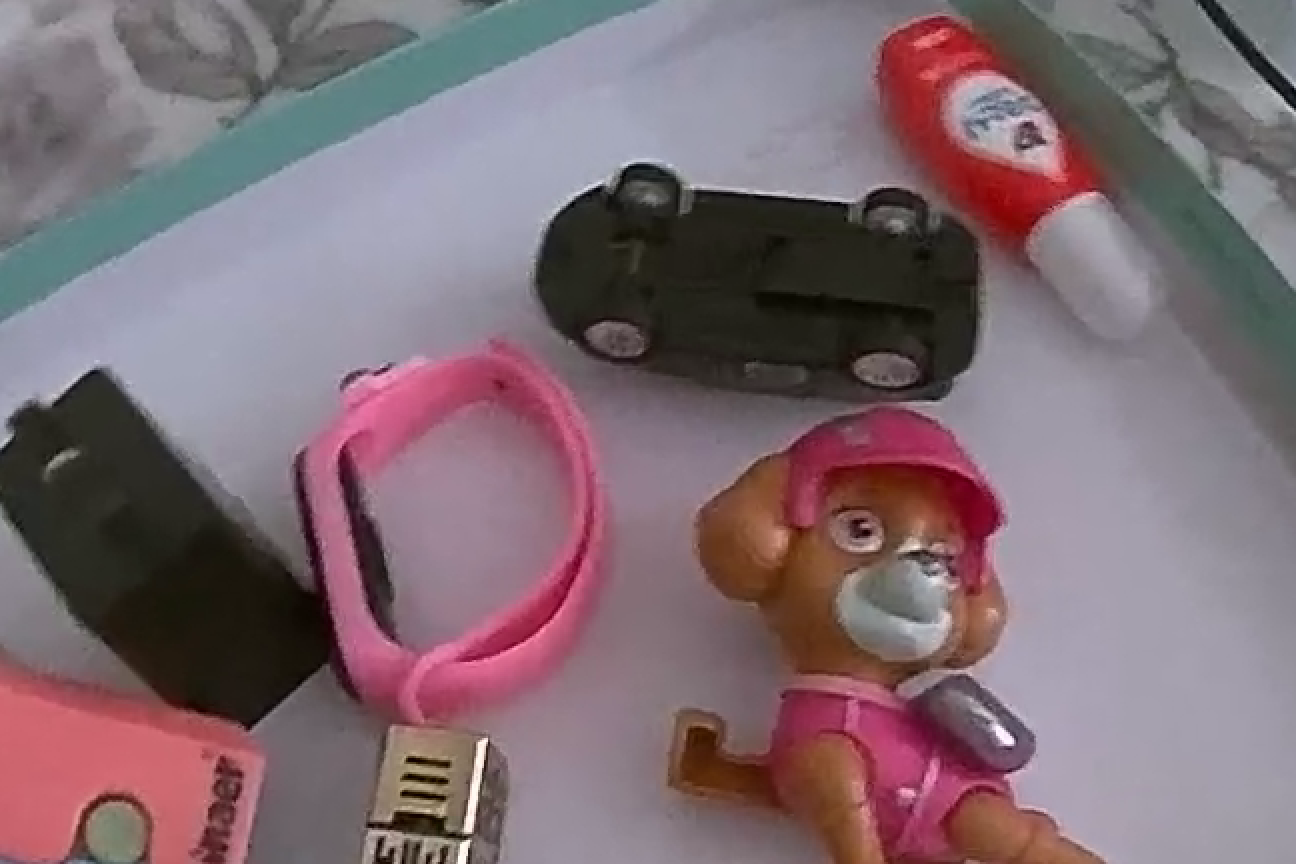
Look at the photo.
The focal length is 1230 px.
> Check the length of the black toy car. Tell me briefly.
close to 7.3 centimeters
> Guess how far the gold patterned lighter is from the lens. Tell me briefly.
Looks like 17.0 centimeters.
